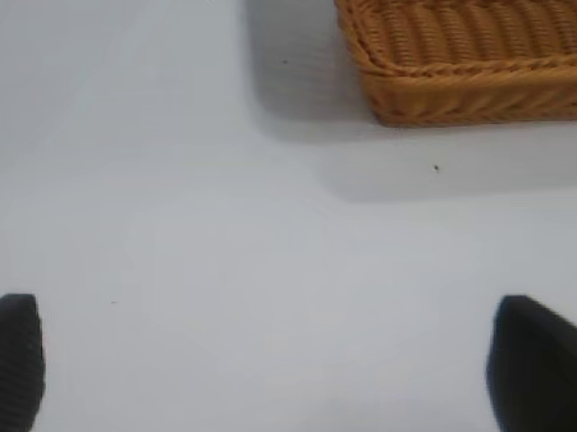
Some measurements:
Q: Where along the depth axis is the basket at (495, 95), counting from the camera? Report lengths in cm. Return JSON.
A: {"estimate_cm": 43.2}
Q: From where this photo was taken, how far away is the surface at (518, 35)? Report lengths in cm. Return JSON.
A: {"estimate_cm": 53.1}
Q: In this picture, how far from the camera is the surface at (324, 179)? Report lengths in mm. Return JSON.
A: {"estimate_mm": 454}
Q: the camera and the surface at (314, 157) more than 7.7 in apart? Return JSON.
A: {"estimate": true}
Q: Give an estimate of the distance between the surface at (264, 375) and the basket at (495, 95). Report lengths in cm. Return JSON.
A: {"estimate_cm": 23.2}
